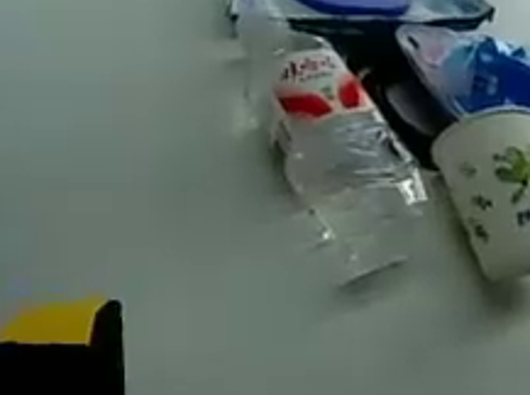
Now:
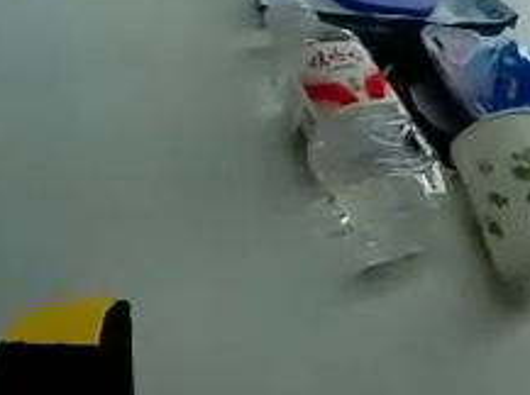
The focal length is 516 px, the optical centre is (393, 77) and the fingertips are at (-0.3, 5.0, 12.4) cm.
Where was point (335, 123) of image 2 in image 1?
[311, 134]
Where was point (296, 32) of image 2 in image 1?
[268, 43]
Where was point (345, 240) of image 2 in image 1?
[327, 252]
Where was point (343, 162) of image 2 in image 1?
[320, 173]
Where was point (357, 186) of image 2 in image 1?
[336, 197]
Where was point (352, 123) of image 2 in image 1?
[329, 134]
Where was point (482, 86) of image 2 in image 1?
[460, 85]
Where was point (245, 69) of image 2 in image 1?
[219, 81]
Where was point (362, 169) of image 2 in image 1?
[340, 180]
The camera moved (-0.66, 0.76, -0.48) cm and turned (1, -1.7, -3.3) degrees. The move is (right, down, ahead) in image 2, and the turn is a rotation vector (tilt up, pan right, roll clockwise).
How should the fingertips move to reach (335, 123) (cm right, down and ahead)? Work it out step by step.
Same point in image 1: (311, 134)
Lens distortion: too large to triangulate
Estimated depth ≈ 25.8 cm
Right of the camera = (x − centre x) × depth / focal length = (335 − 393) × 25.8 / 516 = -2.9 cm
Down from the camera = (y − centre y) × depth / focal length = (123 − 77) × 25.8 / 516 = 2.3 cm
From the fingertips = (right, down, depth) − fingertips = (-2.9, 2.3, 25.8) − (-0.3, 5.0, 12.4) = (-2.6, -2.7, 13.4) cm
Between the fingers? no
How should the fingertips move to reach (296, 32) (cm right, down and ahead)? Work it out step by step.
Same point in image 1: (268, 43)
Lens distortion: too large to triangulate
Estimated depth ≈ 32.4 cm
Right of the camera = (x − centre x) × depth / focal length = (296 − 393) × 32.4 / 516 = -6.1 cm
Down from the camera = (y − centre y) × depth / focal length = (32 − 77) × 32.4 / 516 = -2.8 cm
From the fingertips = (right, down, depth) − fingertips = (-6.1, -2.8, 32.4) − (-0.3, 5.0, 12.4) = (-5.8, -7.8, 20.0) cm
Between the fingers? no
